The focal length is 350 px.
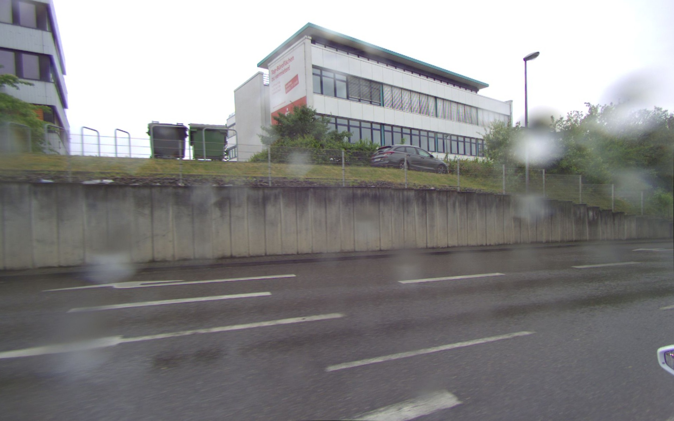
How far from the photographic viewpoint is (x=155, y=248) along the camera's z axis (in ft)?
30.3

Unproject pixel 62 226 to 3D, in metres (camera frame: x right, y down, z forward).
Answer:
(-6.73, 0.32, 8.39)

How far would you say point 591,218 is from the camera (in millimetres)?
17085

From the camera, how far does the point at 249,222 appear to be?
1022 cm

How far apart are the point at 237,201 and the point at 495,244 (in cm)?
1032

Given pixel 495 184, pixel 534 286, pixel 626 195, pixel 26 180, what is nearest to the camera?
pixel 26 180

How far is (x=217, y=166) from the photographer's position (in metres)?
11.7

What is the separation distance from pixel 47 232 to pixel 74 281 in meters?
1.29

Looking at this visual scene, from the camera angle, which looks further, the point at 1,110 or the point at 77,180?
the point at 1,110

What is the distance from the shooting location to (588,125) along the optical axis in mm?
23169

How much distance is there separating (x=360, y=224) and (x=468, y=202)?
4970mm

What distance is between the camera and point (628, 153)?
74.7ft

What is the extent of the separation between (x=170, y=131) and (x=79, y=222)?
180 inches

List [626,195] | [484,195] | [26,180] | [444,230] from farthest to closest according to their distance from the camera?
[626,195], [484,195], [444,230], [26,180]

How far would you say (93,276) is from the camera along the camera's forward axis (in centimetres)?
851

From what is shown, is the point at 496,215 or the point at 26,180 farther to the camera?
the point at 496,215

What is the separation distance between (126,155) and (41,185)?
316 cm

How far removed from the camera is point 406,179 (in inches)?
556

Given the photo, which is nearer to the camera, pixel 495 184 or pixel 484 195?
pixel 484 195

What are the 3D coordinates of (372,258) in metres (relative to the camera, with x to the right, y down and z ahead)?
(1.14, 1.50, 11.78)

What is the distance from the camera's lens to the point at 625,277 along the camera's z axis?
26.7ft

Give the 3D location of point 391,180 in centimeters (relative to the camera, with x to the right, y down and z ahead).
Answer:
(190, -113, 1261)

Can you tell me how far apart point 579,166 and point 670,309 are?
1658cm
